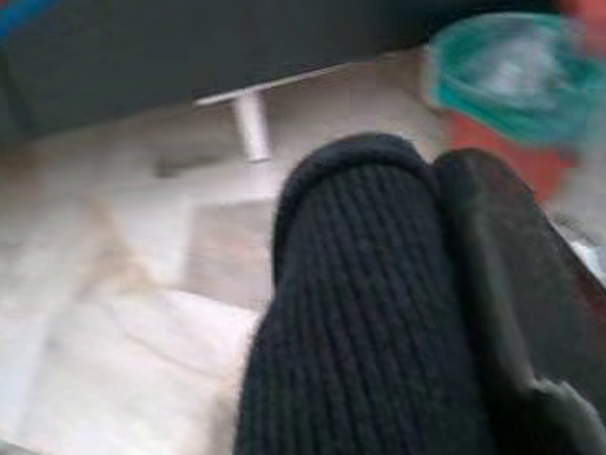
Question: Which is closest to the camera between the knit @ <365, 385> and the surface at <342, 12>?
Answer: The knit @ <365, 385>

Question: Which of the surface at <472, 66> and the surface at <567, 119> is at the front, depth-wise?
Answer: The surface at <567, 119>

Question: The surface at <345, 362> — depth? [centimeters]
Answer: 6.3 centimetres

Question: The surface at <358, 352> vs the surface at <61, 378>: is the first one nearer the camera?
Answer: Yep

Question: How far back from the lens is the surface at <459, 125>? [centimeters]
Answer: 108.1 centimetres

